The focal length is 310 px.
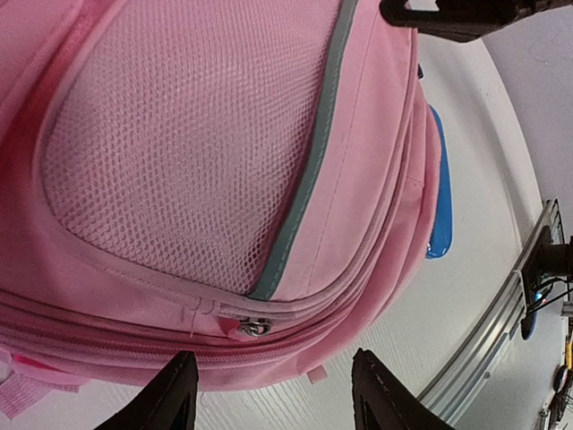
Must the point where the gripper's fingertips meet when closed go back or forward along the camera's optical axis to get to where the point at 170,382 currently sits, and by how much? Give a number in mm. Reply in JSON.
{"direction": "back", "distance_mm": 24}

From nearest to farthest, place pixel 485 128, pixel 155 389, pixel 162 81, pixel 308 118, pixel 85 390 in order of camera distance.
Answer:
pixel 155 389
pixel 162 81
pixel 308 118
pixel 85 390
pixel 485 128

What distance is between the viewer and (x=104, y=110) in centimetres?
9.0

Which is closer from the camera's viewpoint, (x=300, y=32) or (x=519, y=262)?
(x=300, y=32)

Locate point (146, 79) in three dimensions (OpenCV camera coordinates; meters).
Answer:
(-0.049, -0.048, 0.098)

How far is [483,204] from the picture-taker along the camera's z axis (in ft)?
1.237

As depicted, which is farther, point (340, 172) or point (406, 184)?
point (406, 184)

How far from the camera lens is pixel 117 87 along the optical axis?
0.093m

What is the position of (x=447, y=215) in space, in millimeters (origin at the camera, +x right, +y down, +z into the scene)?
(170, 6, 276)

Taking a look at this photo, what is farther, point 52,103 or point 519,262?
point 519,262

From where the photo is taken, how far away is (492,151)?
0.416 metres

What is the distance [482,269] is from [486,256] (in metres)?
0.023

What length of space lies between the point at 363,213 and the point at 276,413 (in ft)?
0.610

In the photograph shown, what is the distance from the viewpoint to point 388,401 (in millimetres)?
62

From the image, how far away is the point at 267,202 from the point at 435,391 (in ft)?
1.100

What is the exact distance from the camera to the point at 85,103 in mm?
87

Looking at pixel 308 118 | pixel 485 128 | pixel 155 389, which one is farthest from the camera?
pixel 485 128

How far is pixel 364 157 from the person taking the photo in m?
0.143

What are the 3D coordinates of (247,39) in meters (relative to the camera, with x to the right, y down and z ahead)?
(-0.013, -0.073, 0.117)

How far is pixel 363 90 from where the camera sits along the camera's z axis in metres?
0.145

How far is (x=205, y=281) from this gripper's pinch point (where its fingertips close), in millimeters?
38

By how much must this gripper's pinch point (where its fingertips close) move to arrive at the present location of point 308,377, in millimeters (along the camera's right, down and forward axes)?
(25, 90, 137)

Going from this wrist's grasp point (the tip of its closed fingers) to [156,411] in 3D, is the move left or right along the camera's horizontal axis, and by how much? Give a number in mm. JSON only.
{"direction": "left", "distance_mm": 30}

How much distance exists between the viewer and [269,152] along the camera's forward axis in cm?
12.1

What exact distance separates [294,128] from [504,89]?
2.115 ft

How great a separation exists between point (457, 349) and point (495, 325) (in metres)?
0.096

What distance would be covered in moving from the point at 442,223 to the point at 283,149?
22.4 cm
